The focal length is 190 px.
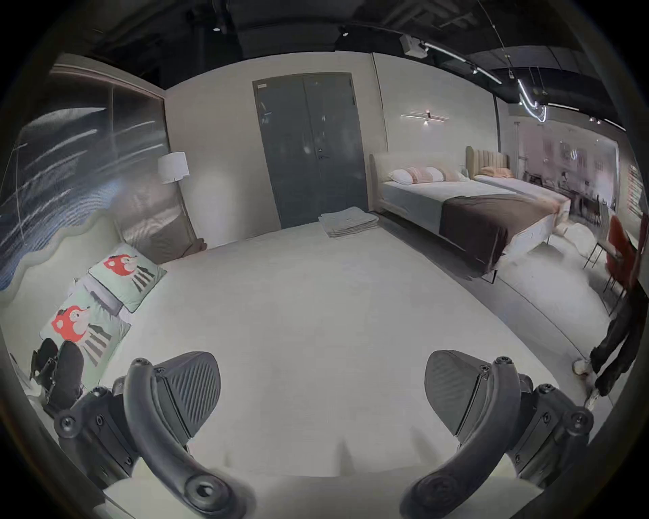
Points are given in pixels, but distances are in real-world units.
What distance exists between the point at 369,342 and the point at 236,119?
295.4 cm

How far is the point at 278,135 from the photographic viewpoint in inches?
88.46

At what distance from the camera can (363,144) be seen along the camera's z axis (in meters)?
2.545

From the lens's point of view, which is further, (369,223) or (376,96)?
(376,96)

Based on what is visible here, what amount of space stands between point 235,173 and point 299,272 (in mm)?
2308

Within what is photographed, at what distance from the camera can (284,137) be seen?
227.9 centimetres

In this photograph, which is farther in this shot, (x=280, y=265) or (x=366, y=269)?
(x=280, y=265)

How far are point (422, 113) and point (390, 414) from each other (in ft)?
12.734

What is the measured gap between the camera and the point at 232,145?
2145 mm

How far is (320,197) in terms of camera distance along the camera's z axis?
2795 mm

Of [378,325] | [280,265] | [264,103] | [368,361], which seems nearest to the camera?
[368,361]

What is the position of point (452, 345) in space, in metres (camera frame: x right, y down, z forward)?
(0.320, 0.214, 0.382)

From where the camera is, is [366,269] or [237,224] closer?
[366,269]

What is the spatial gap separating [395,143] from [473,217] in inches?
82.56

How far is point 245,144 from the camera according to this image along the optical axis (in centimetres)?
218.4

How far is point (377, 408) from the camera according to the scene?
0.298 meters

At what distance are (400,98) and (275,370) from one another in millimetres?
3702

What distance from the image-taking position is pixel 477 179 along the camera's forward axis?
2.788 m

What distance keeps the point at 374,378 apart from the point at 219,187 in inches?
112.74

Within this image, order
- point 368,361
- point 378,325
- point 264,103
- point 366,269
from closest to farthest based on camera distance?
point 368,361 < point 378,325 < point 366,269 < point 264,103

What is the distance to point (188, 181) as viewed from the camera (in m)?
2.170

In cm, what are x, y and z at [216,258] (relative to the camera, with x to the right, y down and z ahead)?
(-65.9, -1.0, 105.7)

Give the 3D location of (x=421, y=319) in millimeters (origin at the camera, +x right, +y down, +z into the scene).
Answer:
(270, 165, 477)
